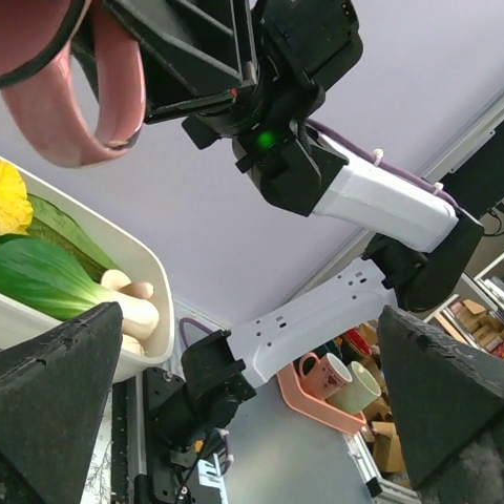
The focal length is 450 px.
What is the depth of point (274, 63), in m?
0.298
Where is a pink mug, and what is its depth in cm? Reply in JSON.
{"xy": [326, 380], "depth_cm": 86.3}
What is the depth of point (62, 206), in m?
0.666
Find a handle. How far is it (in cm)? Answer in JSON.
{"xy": [41, 100], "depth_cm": 11.0}
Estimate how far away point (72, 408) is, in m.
0.109
